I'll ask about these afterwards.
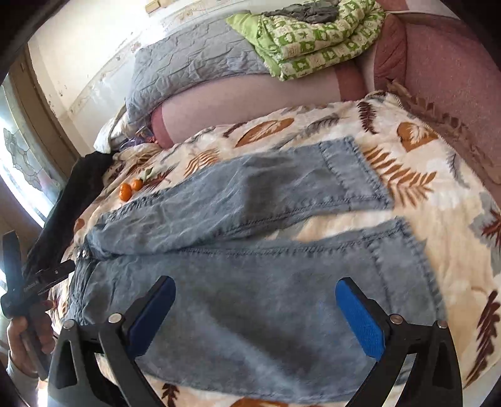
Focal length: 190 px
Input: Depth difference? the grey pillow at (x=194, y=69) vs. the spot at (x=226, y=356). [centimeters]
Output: about 31.3 cm
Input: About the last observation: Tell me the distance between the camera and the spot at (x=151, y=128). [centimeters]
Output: about 65.0 cm
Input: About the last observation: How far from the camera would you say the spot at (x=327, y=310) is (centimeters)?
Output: about 15.1 cm
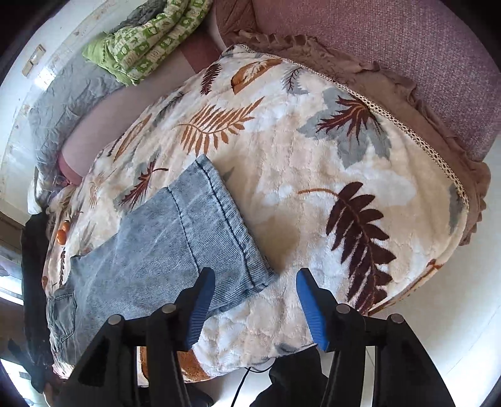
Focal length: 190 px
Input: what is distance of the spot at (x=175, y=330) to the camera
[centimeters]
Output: about 6.4 cm
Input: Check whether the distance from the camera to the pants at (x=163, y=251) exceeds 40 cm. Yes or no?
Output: no
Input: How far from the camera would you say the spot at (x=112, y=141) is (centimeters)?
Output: about 52.6 cm
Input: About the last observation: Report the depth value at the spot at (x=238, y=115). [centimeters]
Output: about 27.8 cm
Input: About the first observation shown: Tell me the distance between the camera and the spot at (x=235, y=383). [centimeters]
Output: about 12.5 cm
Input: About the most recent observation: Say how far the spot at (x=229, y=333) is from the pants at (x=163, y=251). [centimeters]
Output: about 11.8 cm
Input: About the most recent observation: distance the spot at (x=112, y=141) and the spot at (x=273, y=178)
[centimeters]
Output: about 68.4 cm
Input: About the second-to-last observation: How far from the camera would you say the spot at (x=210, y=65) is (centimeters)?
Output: about 45.3 cm
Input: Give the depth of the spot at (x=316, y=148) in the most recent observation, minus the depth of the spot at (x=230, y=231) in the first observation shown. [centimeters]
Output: -3.8 cm
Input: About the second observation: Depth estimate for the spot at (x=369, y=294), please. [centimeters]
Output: about 13.8 cm
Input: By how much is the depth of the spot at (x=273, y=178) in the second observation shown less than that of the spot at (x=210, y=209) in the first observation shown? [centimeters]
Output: 7.8 cm
